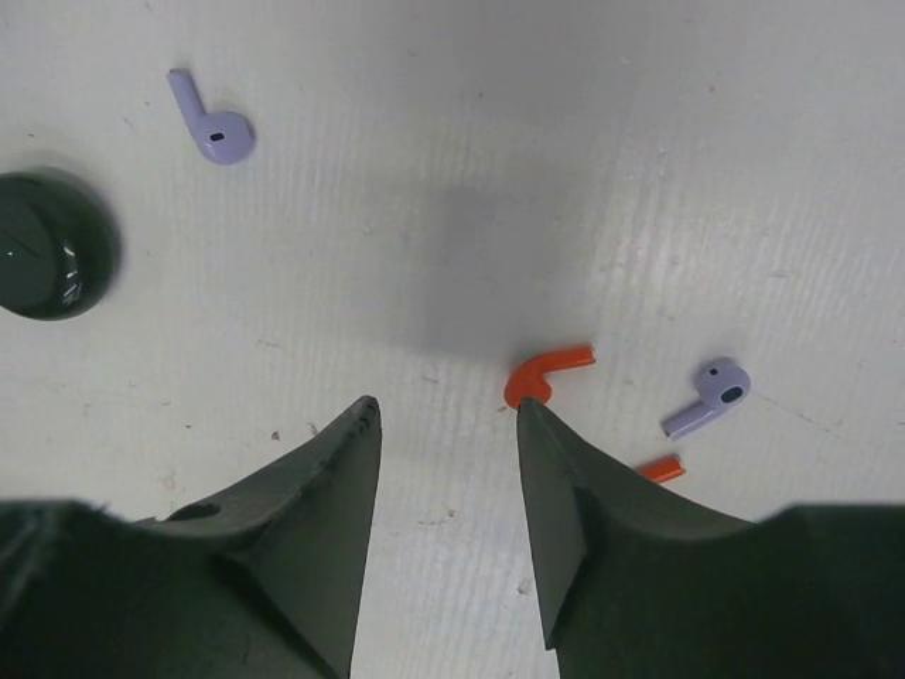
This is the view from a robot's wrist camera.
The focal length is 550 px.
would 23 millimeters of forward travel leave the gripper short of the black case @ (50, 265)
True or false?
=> True
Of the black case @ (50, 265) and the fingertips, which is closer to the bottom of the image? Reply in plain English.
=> The fingertips are closer to the bottom edge than the black case @ (50, 265).
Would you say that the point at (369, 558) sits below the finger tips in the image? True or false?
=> True.
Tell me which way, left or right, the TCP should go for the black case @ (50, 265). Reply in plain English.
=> To line up with the black case @ (50, 265), the gripper must shift left.
